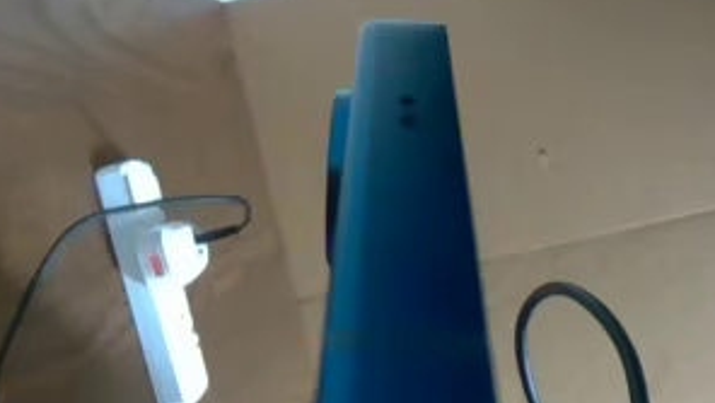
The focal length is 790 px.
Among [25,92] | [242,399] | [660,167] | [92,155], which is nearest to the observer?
[25,92]

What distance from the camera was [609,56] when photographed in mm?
913

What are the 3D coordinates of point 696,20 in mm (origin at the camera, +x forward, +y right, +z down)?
(886, 387, -206)

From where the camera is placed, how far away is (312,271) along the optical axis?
102.9 centimetres

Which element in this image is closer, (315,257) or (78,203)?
(78,203)

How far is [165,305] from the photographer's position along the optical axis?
2.101 ft

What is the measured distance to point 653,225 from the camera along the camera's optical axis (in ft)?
3.008

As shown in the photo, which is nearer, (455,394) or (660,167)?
(455,394)

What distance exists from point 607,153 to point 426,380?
90.0 centimetres

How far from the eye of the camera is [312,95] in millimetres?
1016

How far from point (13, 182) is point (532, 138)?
1.987 ft

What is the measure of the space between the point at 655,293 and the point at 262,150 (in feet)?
1.725

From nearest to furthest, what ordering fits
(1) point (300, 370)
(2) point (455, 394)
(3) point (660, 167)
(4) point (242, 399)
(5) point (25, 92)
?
(2) point (455, 394)
(5) point (25, 92)
(4) point (242, 399)
(3) point (660, 167)
(1) point (300, 370)

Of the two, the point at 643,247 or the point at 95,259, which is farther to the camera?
the point at 643,247

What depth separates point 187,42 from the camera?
89.3 centimetres

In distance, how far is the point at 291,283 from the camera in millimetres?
1036

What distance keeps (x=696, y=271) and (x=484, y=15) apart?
395 millimetres

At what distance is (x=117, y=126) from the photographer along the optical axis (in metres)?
0.690

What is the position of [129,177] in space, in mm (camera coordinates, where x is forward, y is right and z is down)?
(634, -182, -19)

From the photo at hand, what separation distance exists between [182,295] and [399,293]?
1.992 feet

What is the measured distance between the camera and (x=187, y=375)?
65.0 centimetres

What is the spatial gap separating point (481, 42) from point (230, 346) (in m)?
0.464

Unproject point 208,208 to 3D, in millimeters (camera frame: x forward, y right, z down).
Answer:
(833, -156, 8)
